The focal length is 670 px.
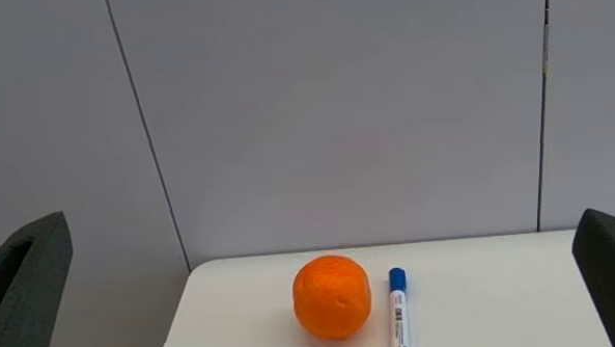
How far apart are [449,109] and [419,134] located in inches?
1.53

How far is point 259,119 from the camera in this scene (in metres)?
0.70

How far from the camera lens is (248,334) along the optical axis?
0.66 metres

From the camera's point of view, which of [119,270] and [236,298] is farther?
[119,270]

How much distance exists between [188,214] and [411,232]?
9.99 inches

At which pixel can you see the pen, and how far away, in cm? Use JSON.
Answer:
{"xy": [398, 321], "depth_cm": 61.8}

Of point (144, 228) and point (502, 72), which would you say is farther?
point (144, 228)

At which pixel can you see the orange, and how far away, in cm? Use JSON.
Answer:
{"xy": [332, 295], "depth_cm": 59.7}

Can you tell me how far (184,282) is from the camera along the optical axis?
80.8 cm

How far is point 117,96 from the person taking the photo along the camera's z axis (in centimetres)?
69.4

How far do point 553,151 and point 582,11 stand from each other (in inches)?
5.46

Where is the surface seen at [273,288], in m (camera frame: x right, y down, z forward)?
(-0.038, 0.126, 0.723)

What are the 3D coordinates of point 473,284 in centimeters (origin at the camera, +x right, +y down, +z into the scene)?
(16.7, 11.3, 67.6)

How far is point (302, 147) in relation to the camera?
713mm

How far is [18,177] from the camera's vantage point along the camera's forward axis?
2.456ft

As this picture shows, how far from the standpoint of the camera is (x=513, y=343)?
1.937 feet

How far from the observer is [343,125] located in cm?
69.8

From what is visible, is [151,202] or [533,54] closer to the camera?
[533,54]

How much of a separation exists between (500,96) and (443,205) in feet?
0.43
